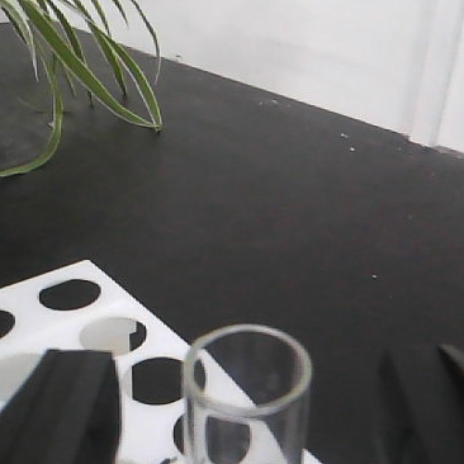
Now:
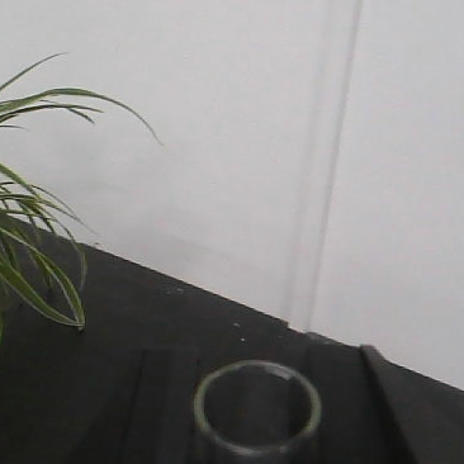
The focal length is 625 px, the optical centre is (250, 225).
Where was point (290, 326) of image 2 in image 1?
[412, 139]
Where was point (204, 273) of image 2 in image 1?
[303, 82]
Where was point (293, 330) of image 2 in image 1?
[416, 143]
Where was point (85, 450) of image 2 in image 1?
on the gripper
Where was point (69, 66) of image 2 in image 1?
out of view
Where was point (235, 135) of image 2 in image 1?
out of view
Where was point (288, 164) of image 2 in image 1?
out of view
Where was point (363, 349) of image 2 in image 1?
on the gripper
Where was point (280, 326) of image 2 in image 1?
[399, 139]
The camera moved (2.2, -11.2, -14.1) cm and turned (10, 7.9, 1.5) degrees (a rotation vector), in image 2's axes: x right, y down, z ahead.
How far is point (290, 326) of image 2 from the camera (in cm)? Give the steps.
In image 1: (412, 139)
Lens distortion: small
With the camera's turn undone = (412, 139) rotated by (-10, -7.9, -1.5) degrees = (321, 247)
Disparity in y = 247 - 326 = -79 px
Pixels from centre = 247 - 225 = 22 px
Depth = (focal length * move down - pixels from centre * move ahead) / disparity = (625 * (-11.2) - 22 * (-14.1)) / (-79) = (-7000 - (-310.2)) / (-79) = -6689.8 / (-79) = 84.7 cm
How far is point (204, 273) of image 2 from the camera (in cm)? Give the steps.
In image 1: (303, 82)
Lens distortion: small
With the camera's turn undone = (303, 82) rotated by (-10, -7.9, -1.5) degrees = (214, 194)
Disparity in y = 194 - 273 = -79 px
Pixels from centre = 194 - 225 = -31 px
Depth = (focal length * move down - pixels from centre * move ahead) / disparity = (625 * (-11.2) - (-31) * (-14.1)) / (-79) = (-7000 - 437.1) / (-79) = -7437.1 / (-79) = 94.1 cm
